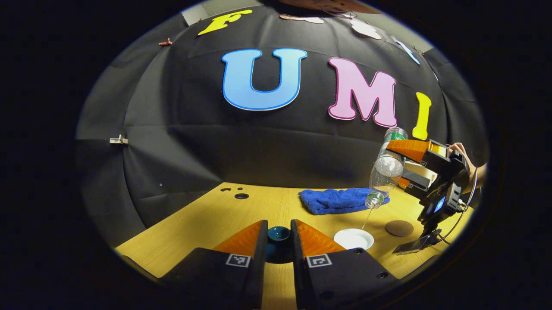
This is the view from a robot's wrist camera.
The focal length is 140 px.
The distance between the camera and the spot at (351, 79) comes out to 41.0 cm.
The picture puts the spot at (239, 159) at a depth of 57.0 cm.
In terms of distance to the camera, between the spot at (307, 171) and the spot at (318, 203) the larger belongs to the spot at (307, 171).
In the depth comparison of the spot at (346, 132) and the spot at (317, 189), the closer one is the spot at (346, 132).
